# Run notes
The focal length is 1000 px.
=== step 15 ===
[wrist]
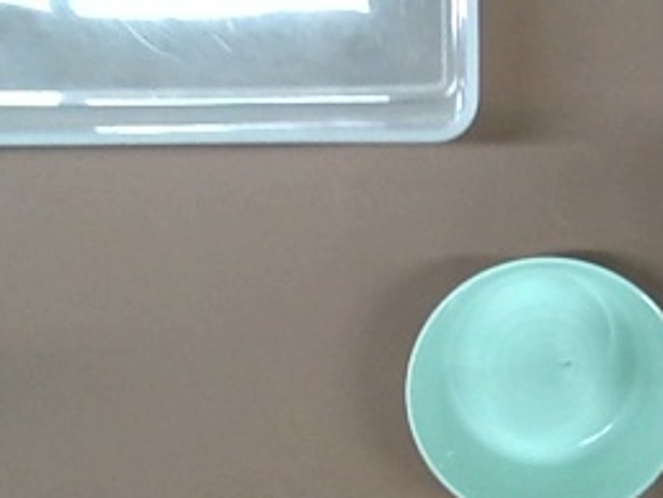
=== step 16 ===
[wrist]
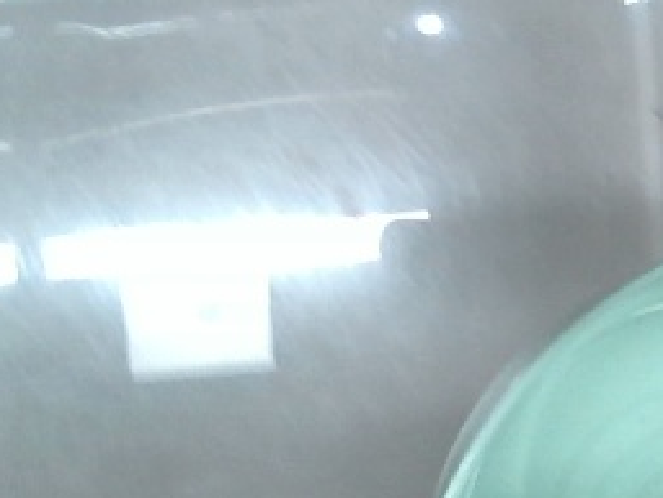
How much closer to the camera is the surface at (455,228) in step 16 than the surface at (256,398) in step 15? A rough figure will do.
171 mm.
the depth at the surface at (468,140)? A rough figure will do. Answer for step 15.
445 mm.
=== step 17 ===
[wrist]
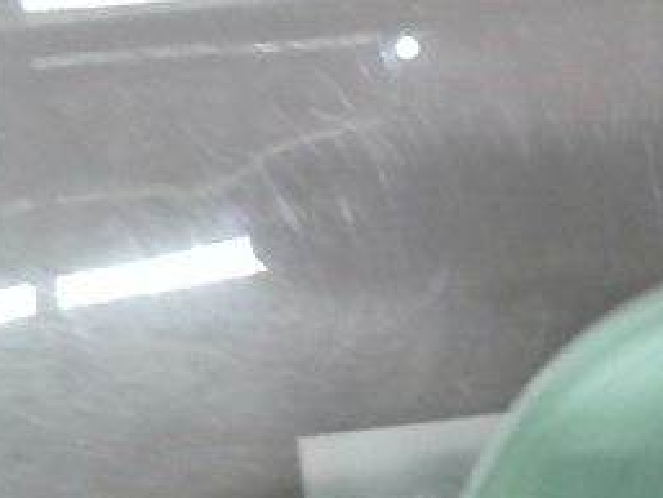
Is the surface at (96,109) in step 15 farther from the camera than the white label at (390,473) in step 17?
Yes.
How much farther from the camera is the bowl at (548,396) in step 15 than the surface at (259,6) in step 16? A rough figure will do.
138 mm.
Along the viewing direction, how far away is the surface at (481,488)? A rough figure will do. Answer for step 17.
177 mm.
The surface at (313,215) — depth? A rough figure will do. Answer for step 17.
200 mm.
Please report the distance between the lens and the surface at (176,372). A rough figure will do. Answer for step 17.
204 mm.
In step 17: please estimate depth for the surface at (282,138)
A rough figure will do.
201 mm.
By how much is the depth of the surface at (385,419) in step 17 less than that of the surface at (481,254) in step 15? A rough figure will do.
254 mm.
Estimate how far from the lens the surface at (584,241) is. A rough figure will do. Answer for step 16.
304 mm.
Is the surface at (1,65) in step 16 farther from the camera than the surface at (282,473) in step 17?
Yes.
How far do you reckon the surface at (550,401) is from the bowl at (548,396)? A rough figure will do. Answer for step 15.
3 mm.
